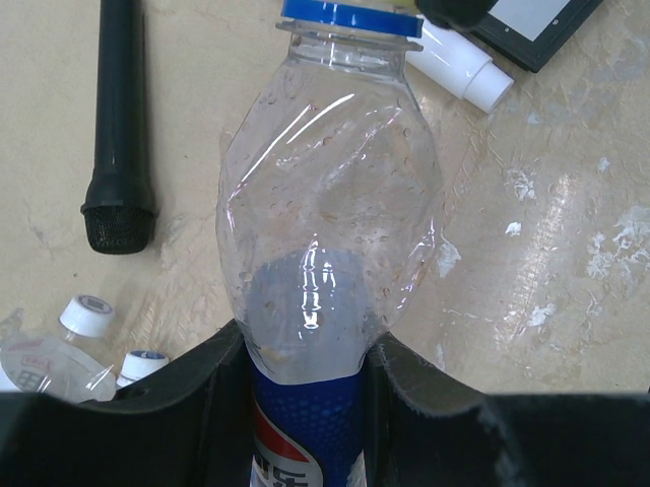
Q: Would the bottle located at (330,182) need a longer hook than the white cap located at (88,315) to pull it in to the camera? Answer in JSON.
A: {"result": "no"}
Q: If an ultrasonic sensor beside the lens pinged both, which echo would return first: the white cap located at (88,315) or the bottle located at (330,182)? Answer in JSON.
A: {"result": "the bottle"}
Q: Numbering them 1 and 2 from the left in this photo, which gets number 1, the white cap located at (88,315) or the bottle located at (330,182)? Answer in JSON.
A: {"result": "the white cap"}
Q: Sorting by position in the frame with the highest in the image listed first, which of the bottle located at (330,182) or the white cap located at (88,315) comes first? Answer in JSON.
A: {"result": "the bottle"}
